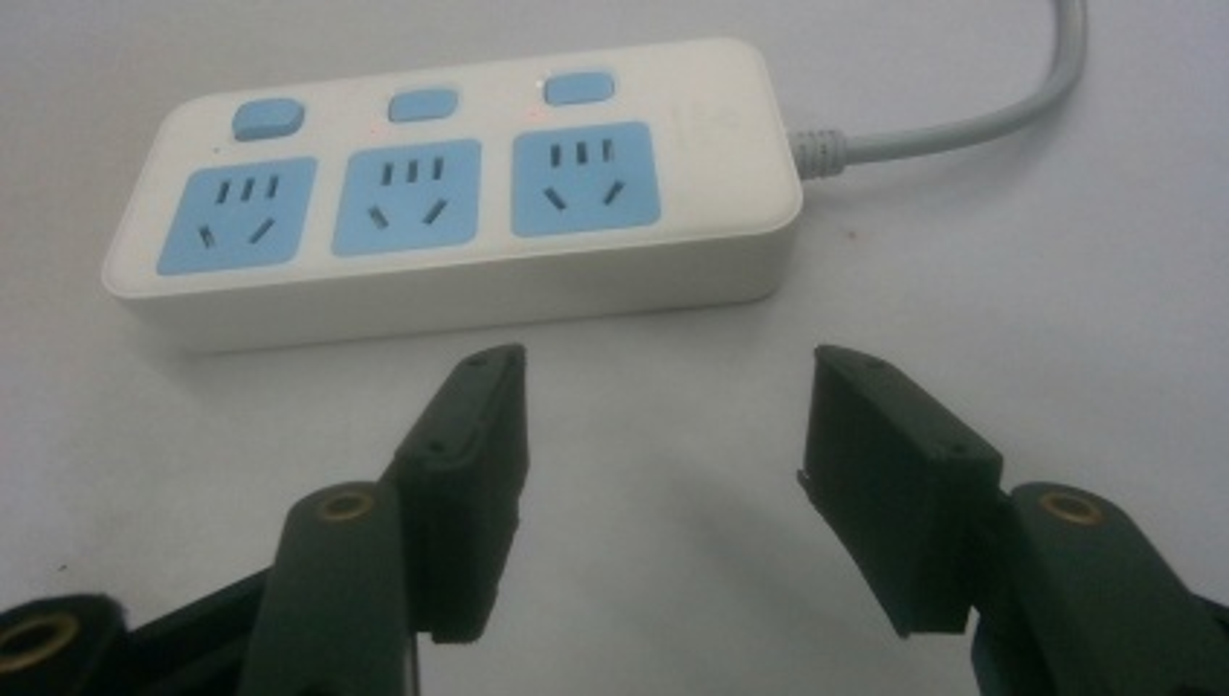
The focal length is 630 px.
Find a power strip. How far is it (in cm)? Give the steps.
Location: (557, 187)
Endpoints: (118, 234), (792, 163)
Span in pixels = √((792 − 118)² + (234 − 163)²) = 678 px
True span ≈ 16.4 cm
Depth = focal length × true span ÷ span in pixels = 630 × 16.4 ÷ 678 = 15.2 cm
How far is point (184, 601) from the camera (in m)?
0.137
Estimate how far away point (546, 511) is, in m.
0.141
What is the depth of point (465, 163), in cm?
15.5
